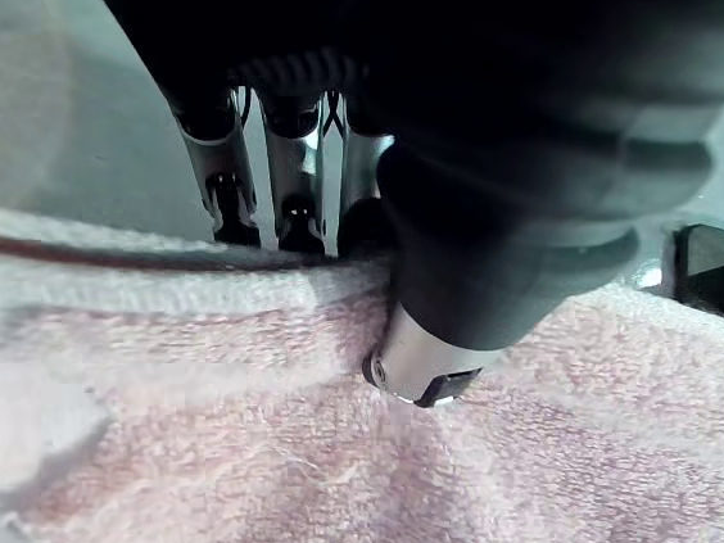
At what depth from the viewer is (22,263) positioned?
10.8 centimetres

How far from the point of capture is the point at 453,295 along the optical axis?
0.079 metres

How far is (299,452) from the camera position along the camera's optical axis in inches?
4.51

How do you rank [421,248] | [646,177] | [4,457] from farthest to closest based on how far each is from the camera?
[4,457] > [421,248] > [646,177]

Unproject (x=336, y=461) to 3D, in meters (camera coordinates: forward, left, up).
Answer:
(0.115, 0.007, -0.056)

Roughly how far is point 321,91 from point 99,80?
0.127 metres

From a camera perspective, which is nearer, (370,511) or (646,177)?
(646,177)

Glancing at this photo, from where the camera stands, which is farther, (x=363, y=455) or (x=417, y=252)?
(x=363, y=455)

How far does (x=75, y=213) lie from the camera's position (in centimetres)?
15.1

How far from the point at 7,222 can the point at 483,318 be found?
135 millimetres

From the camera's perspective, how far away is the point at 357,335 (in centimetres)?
10.7

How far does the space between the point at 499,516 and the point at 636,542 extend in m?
0.043

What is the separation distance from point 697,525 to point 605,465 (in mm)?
35

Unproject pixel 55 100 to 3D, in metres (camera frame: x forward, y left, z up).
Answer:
(0.157, 0.120, 0.067)

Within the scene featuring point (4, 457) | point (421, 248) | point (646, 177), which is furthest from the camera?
point (4, 457)

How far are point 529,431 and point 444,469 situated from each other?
2.9 centimetres

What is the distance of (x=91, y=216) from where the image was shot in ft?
0.497

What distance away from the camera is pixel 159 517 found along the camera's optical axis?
0.113 m

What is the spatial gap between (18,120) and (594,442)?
0.769 ft

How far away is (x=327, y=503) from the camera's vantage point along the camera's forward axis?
0.371 ft

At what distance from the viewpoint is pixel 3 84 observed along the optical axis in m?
0.156

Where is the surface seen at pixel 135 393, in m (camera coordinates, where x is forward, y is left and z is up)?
(0.122, 0.069, -0.037)

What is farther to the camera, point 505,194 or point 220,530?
point 220,530
